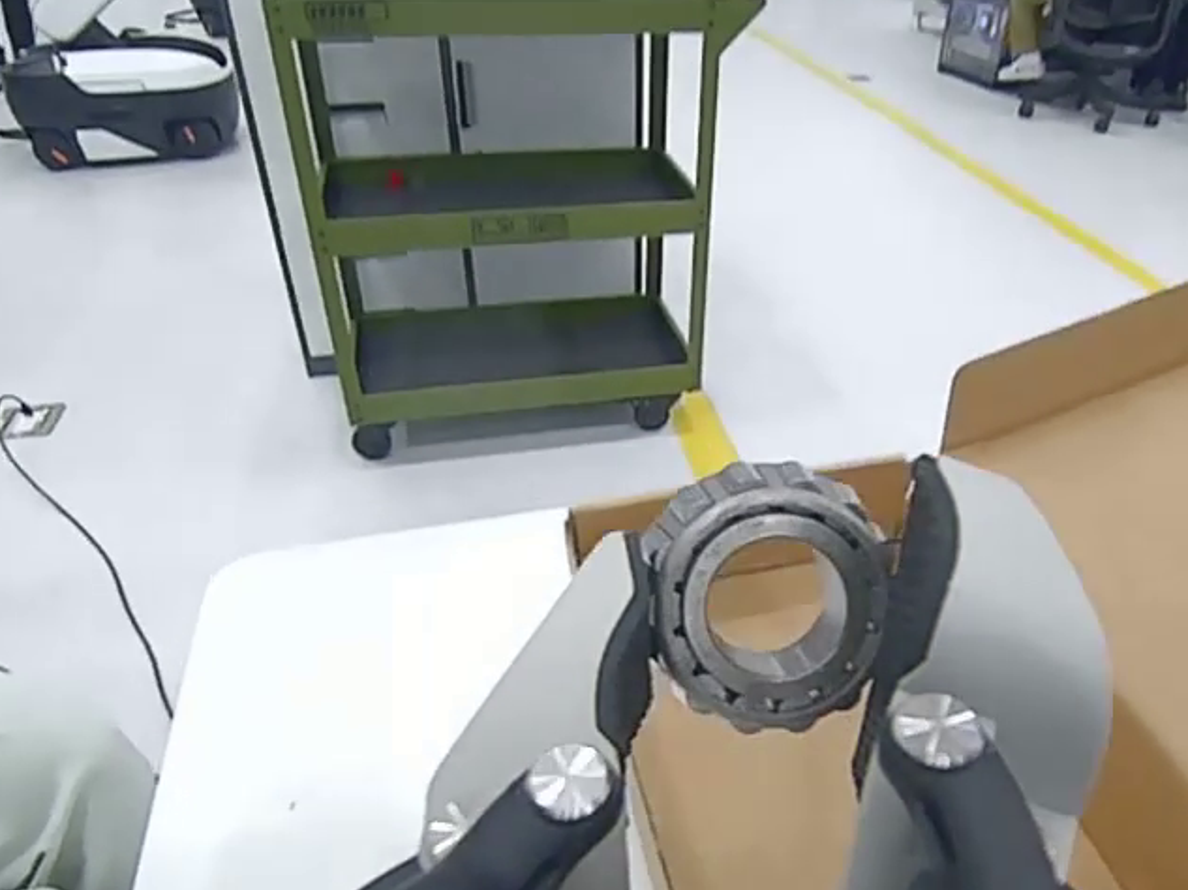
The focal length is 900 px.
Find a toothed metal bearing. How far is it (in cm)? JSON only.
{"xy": [740, 509], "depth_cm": 11.7}
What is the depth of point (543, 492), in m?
1.608
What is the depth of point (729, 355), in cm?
192.4
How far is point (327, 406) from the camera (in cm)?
180.6
